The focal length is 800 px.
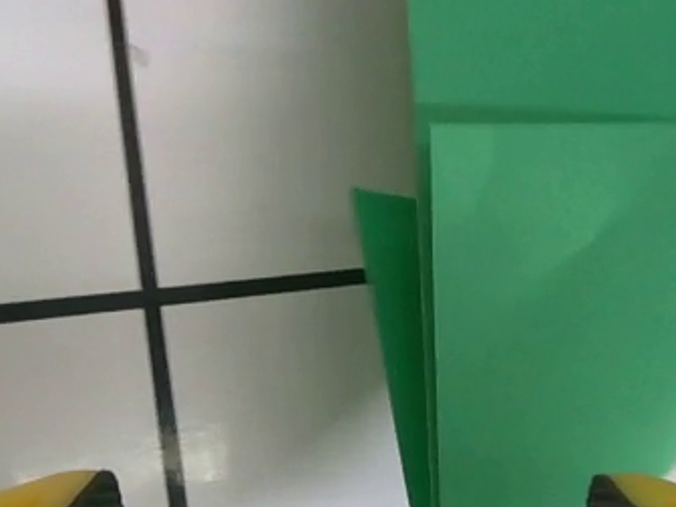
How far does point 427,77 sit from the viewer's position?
0.142m

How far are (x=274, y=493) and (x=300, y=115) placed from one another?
8.9 cm

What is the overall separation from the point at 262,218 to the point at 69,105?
0.161ft

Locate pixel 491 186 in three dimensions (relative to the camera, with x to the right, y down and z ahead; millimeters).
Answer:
(26, -12, 135)

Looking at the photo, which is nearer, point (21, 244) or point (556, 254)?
point (556, 254)

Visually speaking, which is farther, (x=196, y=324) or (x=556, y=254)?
(x=196, y=324)

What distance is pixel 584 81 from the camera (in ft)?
0.458

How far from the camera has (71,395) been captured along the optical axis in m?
0.158

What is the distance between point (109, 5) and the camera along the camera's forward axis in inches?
7.10

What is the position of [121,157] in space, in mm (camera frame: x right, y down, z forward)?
(-47, -21, 173)

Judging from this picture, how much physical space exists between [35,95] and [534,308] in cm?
11.2

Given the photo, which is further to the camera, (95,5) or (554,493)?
(95,5)

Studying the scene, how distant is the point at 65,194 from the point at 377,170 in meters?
0.077

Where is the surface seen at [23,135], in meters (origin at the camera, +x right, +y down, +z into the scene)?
(-0.066, -0.025, 0.165)

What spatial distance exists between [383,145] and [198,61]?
0.169ft

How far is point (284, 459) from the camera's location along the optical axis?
17.4cm

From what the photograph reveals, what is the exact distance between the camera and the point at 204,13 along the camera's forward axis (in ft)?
0.625

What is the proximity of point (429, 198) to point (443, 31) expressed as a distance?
32mm

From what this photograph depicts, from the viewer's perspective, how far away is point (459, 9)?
145 millimetres

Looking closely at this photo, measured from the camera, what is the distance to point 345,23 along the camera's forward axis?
0.209m

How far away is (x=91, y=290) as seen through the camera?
16.4cm
